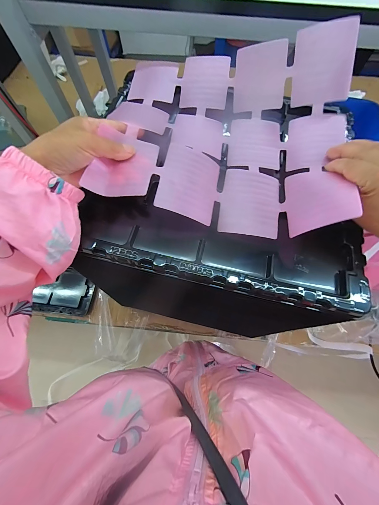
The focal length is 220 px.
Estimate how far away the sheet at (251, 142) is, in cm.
29.8
